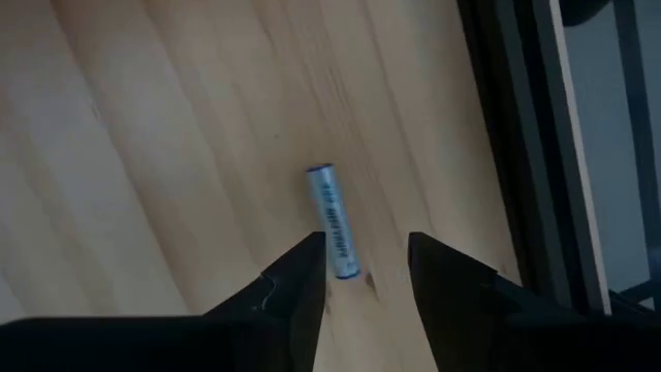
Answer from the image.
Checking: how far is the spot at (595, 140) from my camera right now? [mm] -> 138mm
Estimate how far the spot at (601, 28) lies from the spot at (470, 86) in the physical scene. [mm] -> 57mm
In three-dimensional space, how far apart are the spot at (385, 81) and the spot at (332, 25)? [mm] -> 28mm
